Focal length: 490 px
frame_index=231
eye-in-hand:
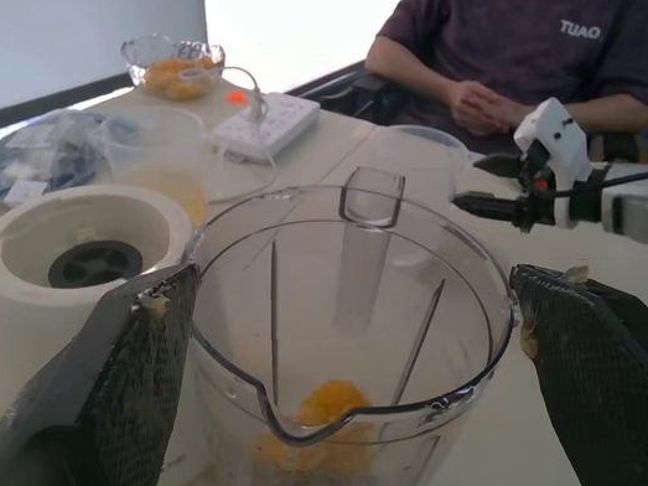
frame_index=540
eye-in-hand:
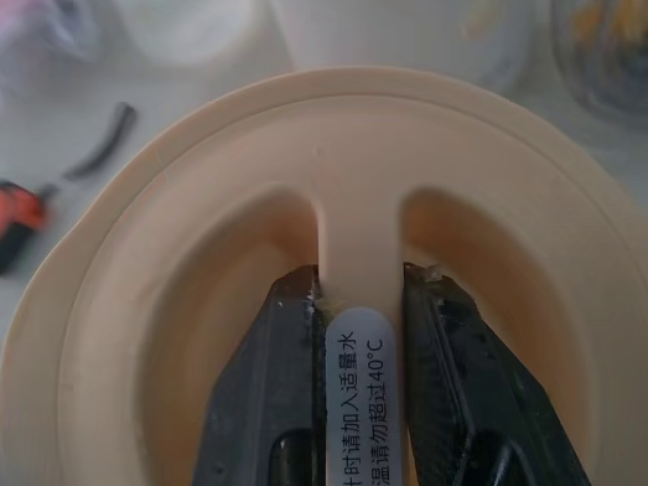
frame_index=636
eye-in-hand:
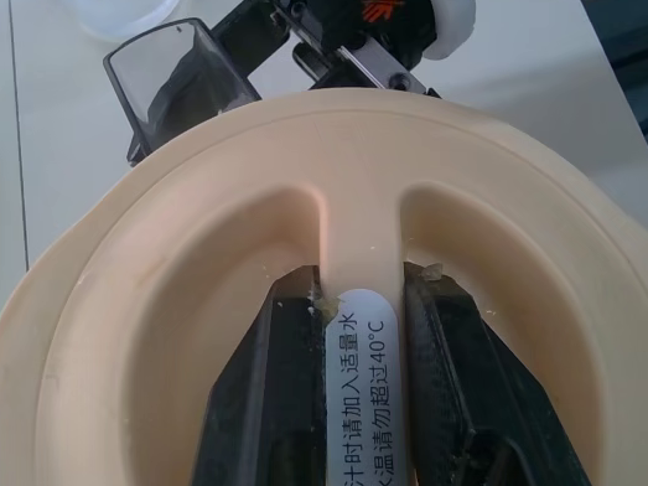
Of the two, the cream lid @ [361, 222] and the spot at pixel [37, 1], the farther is the spot at pixel [37, 1].
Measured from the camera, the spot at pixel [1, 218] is 31.9 centimetres away.
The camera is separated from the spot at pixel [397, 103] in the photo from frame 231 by 113.8 centimetres.
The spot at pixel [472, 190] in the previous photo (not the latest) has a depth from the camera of 10.0 centimetres.
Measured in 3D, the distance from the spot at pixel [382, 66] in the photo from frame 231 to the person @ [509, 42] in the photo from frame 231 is 26.8 centimetres.
